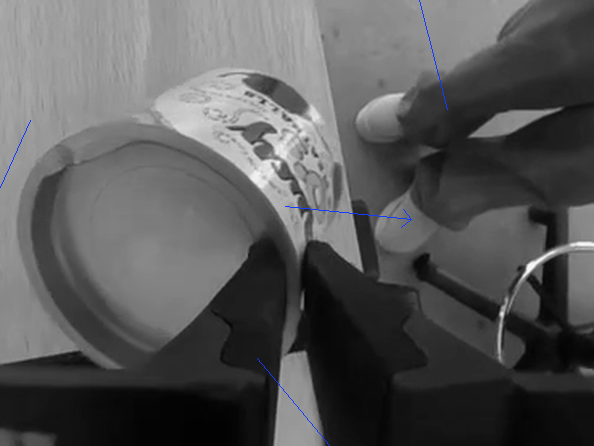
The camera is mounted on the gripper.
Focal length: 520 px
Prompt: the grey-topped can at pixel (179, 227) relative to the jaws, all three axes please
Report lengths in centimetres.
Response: 2.4 to the left; 0.2 up; 1.3 forward

